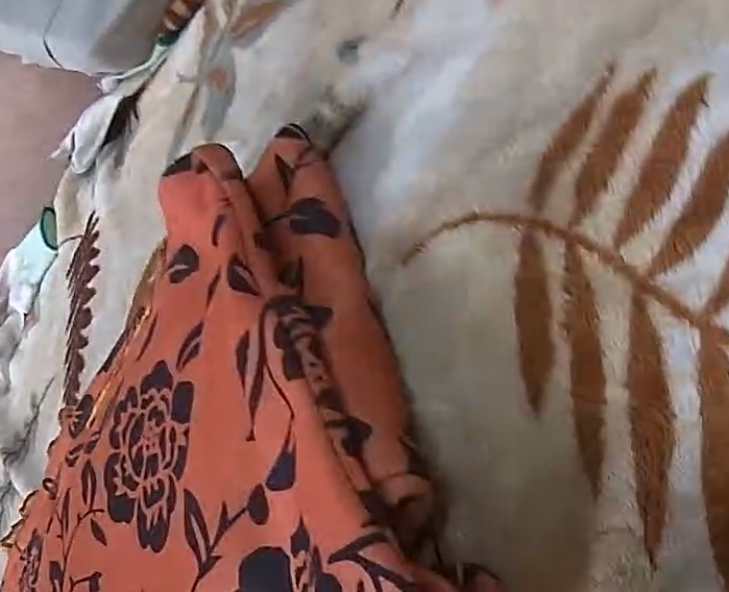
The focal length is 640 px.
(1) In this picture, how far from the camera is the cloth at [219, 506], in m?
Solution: About 0.194 metres
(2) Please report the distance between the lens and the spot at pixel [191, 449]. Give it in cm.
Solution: About 21.7 centimetres
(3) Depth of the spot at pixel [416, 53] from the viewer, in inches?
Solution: About 9.5 inches
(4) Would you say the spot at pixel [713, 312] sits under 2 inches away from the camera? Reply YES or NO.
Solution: NO
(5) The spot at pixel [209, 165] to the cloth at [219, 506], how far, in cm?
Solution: About 14.5 centimetres
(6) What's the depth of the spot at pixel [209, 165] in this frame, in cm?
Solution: About 26.6 centimetres
